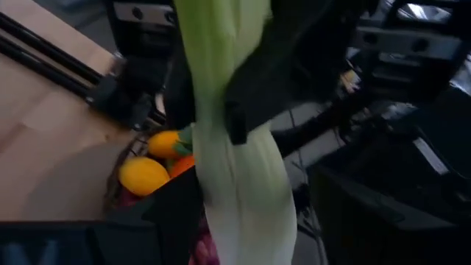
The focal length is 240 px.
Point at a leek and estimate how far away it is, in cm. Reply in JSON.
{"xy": [249, 205], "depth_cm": 9.3}
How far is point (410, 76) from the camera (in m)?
0.12
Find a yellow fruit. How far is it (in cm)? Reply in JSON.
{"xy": [144, 177], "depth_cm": 35.3}
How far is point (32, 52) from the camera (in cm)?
46.0
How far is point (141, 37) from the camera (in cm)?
15.6
